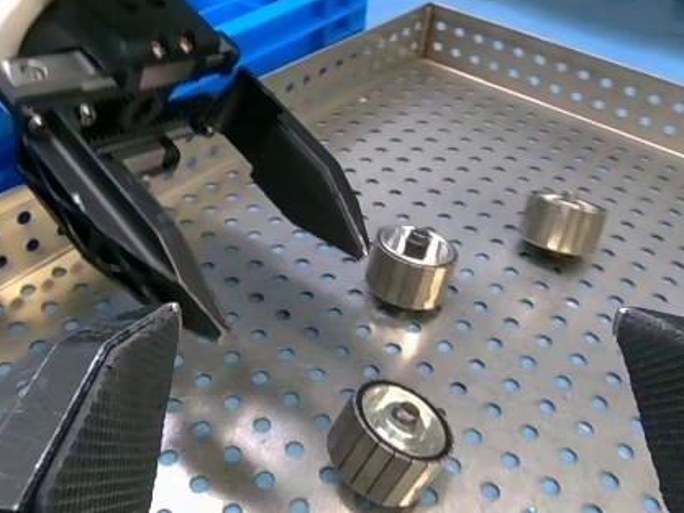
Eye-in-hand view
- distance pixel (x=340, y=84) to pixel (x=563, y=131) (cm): 14.2
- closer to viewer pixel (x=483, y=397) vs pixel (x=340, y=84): pixel (x=483, y=397)
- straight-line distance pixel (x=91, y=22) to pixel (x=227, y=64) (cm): 5.0
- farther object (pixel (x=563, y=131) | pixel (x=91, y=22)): pixel (x=563, y=131)
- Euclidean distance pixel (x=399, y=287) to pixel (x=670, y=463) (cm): 17.3
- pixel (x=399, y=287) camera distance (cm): 25.9
